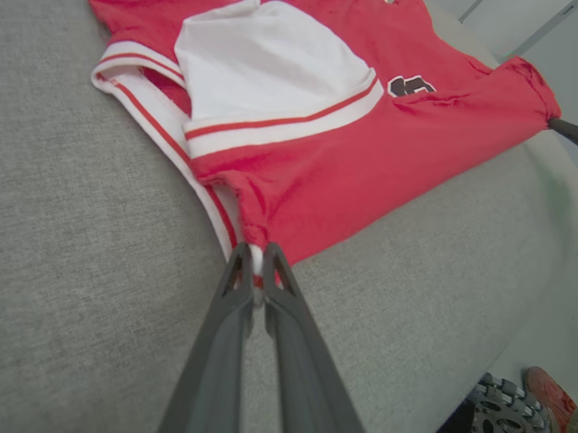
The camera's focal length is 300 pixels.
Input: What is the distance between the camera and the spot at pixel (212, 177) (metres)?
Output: 0.130 metres from the camera.
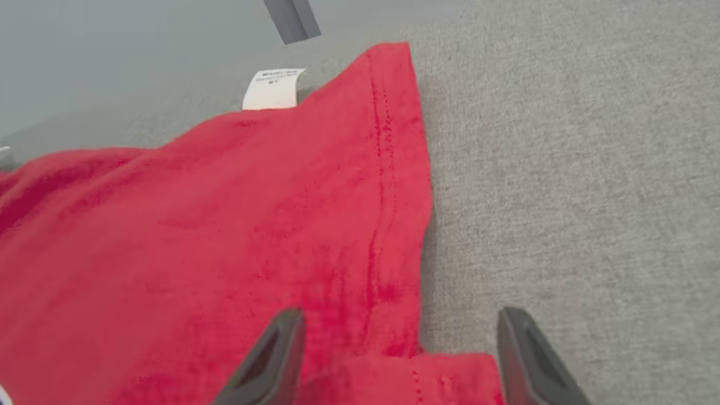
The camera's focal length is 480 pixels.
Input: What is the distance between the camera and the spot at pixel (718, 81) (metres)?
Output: 0.155 metres from the camera.
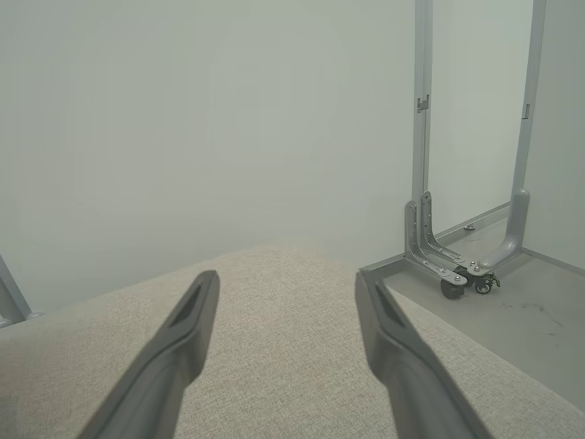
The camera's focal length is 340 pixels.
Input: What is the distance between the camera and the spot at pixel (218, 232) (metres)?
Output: 0.762 metres from the camera.
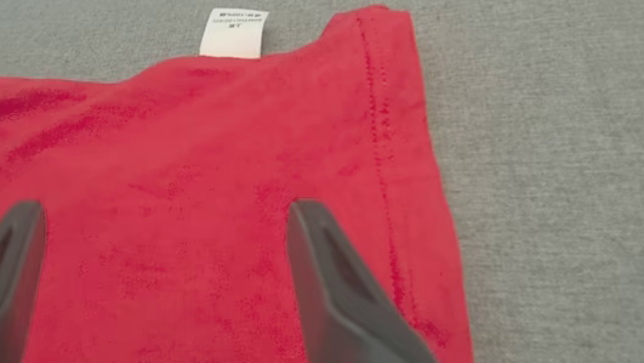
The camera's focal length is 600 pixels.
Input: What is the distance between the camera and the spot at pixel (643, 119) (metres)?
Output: 0.209 metres from the camera.
